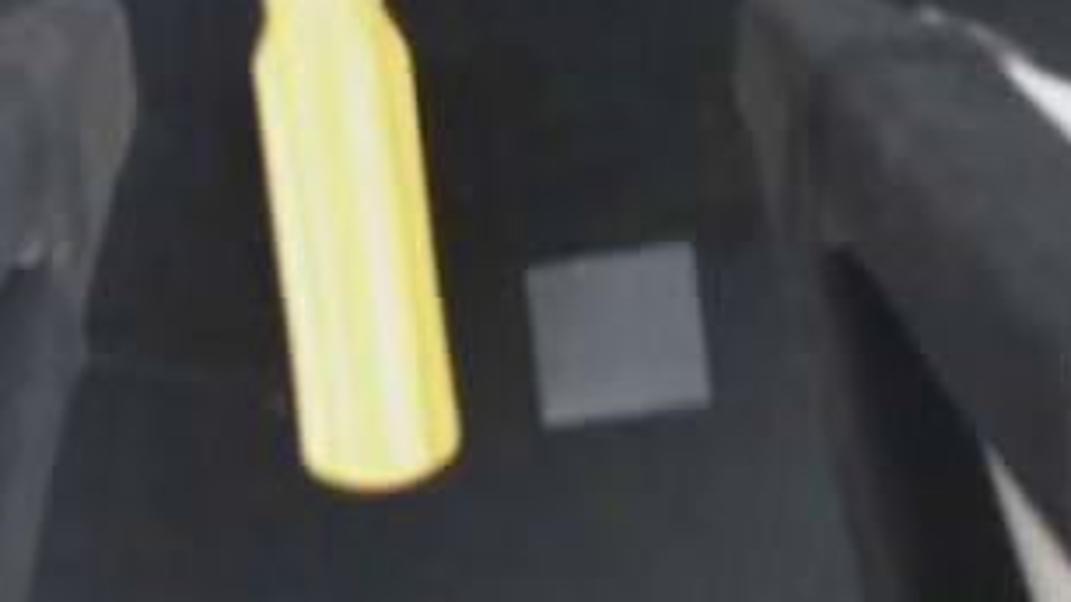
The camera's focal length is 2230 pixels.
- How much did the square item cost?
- Can't tell from the photo.
- Estimate the grey square at pixel (621, 337)'s real width, not how big it looks in the image.
- 2.1 cm
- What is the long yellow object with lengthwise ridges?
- It looks like the handle of a tool, such as a screwdriver.
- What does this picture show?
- A yellow tool handle and a flat grey square lie on a dark surface, with dark gripper fingers on either side.
